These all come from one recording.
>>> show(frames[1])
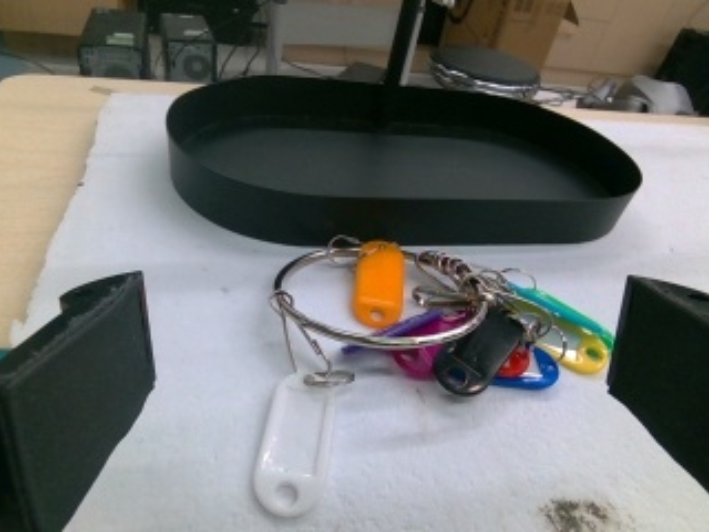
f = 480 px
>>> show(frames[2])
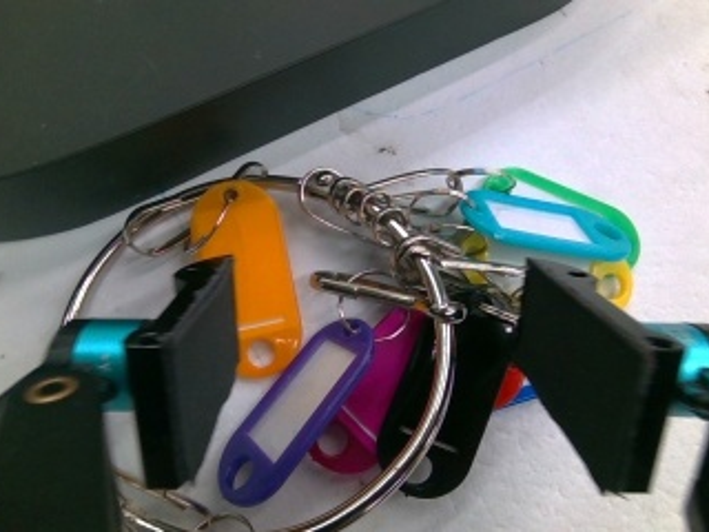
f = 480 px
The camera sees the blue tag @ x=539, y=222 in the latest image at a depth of 4.9 inches.
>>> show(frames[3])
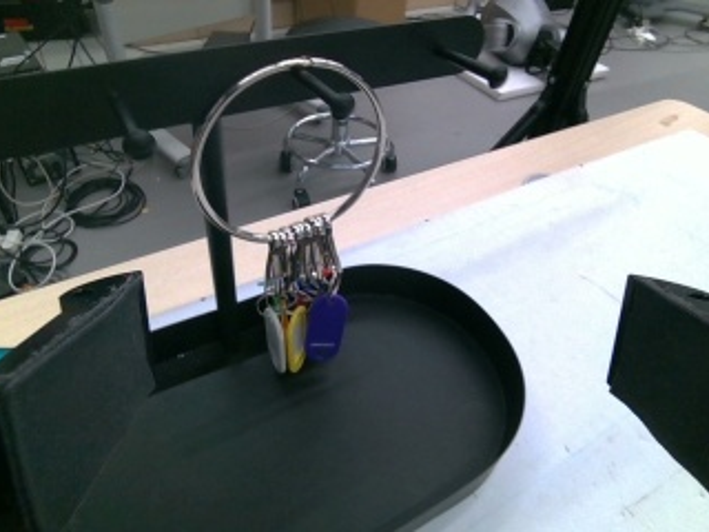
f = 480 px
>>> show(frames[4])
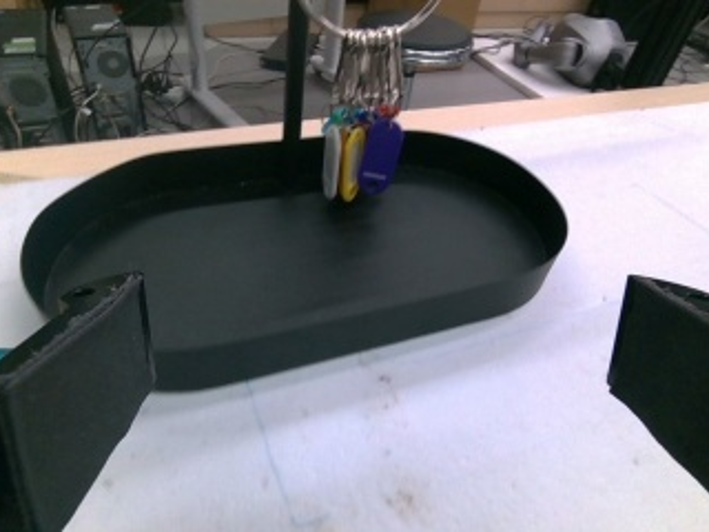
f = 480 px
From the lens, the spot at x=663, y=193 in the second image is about 5.9 inches away.
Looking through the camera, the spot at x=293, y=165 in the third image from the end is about 5.3 inches away.
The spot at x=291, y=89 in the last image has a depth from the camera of 11.0 inches.
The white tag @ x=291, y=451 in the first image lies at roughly 6.2 inches from the camera.
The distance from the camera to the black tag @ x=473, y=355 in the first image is 7.3 inches.
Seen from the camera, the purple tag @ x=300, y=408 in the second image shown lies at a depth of 4.2 inches.
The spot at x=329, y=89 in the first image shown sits 13.7 inches from the camera.
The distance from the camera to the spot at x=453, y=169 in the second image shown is 5.6 inches.
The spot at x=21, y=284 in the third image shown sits 44.6 inches from the camera.
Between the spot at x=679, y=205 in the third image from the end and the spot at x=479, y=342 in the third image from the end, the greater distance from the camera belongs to the spot at x=679, y=205 in the third image from the end.
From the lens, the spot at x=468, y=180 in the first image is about 12.8 inches away.
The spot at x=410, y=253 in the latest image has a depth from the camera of 11.6 inches.
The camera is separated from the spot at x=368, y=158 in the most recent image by 11.6 inches.
